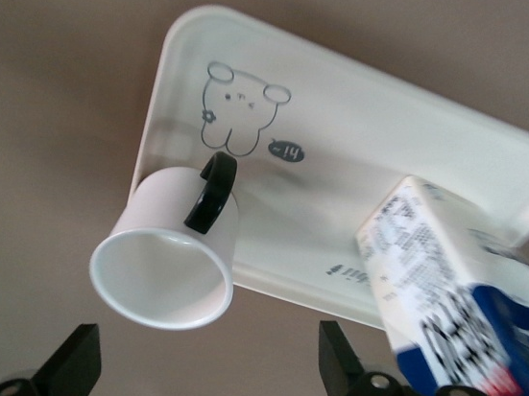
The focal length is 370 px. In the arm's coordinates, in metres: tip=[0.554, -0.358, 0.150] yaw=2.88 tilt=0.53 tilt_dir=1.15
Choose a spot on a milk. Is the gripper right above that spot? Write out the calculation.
Milk: at (447, 311)
Spot straight below the gripper: (238, 160)
Gap right in the picture ≈ 0.125 m
Gap up in the picture ≈ -0.029 m
Picture right, in the arm's axes = (cos(yaw), sin(yaw)) = (cos(2.88), sin(2.88)) = (-0.966, 0.259)
Picture up, in the arm's axes = (-sin(yaw), cos(yaw)) = (-0.259, -0.966)
Move = gap right * picture right + gap up * picture up = 0.125 * (-0.966, 0.259) + (-0.029) * (-0.259, -0.966) = (-0.113, 0.060) m
Target = tip + move = (0.554, -0.358) + (-0.113, 0.060) = (0.441, -0.298) m
Distance to move = sqrt((-0.113)^2 + 0.060^2) = 0.128 m
Lined up (within 0.02 m)? 0.128 >= 0.02, so no
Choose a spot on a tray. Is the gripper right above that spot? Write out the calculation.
Tray: at (357, 137)
Spot straight below the gripper: (238, 160)
Gap right in the picture ≈ 0.086 m
Gap up in the picture ≈ 0.022 m
Picture right, in the arm's axes = (cos(yaw), sin(yaw)) = (cos(2.88), sin(2.88)) = (-0.966, 0.259)
Picture up, in the arm's axes = (-sin(yaw), cos(yaw)) = (-0.259, -0.966)
Move = gap right * picture right + gap up * picture up = 0.086 * (-0.966, 0.259) + 0.022 * (-0.259, -0.966) = (-0.089, 0.001) m
Target = tip + move = (0.554, -0.358) + (-0.089, 0.001) = (0.465, -0.357) m
Distance to move = sqrt((-0.089)^2 + 0.001^2) = 0.089 m
Lined up (within 0.02 m)? 0.089 >= 0.02, so no
